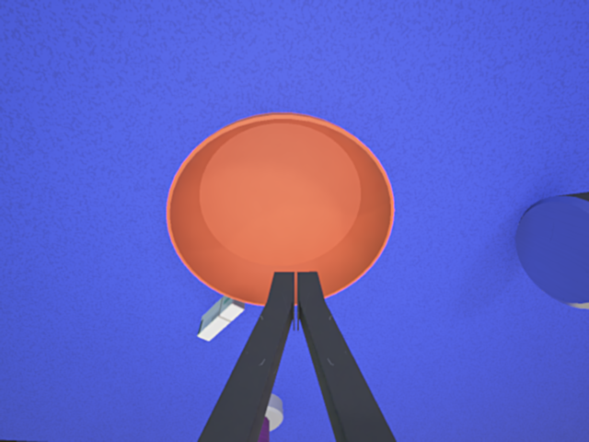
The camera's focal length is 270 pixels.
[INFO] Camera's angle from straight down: 33°
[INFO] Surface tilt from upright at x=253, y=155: 90°
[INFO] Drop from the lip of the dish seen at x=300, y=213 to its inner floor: 35 mm
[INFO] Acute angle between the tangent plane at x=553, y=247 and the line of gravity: 0°
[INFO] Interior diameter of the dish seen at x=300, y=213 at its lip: 144 mm
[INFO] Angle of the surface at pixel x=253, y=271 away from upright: 27°
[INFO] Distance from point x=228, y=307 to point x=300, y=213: 109 mm
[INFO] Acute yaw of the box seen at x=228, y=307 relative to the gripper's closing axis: 48°
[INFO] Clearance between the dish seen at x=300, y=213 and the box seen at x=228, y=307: 28 mm
